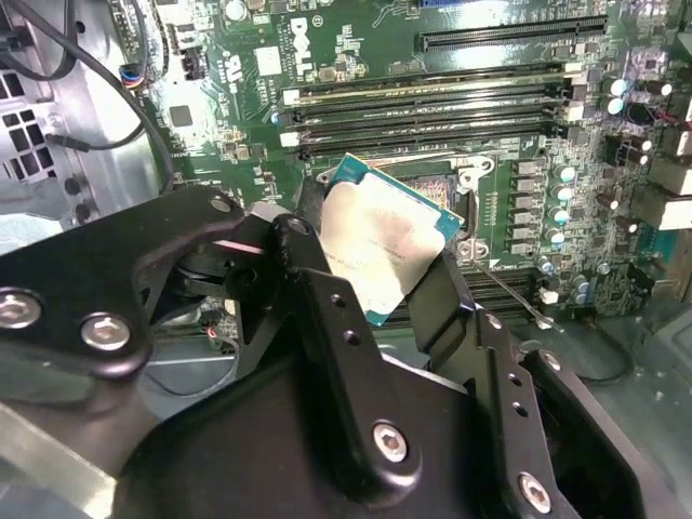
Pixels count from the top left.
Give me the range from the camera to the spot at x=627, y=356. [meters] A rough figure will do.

0.26 m

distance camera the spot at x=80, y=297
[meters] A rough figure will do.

0.06 m

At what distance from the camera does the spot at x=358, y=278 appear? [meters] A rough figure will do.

0.15 m

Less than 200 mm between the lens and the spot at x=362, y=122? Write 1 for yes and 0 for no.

0

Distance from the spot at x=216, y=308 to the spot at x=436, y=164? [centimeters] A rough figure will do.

17 cm

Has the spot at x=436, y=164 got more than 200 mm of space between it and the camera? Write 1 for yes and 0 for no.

1

